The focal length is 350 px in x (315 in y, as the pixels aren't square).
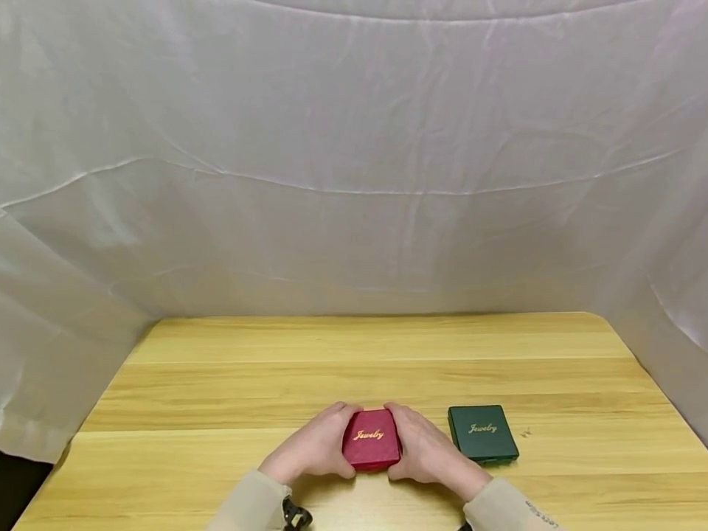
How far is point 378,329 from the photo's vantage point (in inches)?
30.32

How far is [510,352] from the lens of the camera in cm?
70.9

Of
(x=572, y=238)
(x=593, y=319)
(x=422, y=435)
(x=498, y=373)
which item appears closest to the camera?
(x=422, y=435)

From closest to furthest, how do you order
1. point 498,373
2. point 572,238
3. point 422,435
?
point 422,435, point 572,238, point 498,373

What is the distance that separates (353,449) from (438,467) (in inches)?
5.35

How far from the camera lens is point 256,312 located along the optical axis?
0.821 meters

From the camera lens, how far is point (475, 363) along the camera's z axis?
68.8 centimetres

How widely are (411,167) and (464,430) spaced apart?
44.7cm

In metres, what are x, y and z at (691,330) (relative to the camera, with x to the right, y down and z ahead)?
(0.541, 0.114, 0.535)

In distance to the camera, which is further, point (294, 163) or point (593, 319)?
point (593, 319)

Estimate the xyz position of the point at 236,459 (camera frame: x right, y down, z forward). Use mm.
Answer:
(-180, 327, 549)

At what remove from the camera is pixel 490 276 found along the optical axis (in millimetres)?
684

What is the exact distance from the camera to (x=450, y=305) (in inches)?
30.44

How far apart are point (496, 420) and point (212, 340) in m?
0.566

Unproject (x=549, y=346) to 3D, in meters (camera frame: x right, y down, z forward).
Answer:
(0.410, 0.187, 0.713)

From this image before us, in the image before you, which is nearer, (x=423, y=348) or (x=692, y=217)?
(x=692, y=217)

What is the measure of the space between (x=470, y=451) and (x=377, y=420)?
146 mm

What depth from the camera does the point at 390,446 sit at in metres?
0.525

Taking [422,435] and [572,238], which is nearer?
[422,435]

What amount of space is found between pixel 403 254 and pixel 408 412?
11.34 inches

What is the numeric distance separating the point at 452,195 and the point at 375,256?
0.180 m

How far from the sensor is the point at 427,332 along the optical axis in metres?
0.756

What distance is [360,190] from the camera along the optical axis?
0.521 m
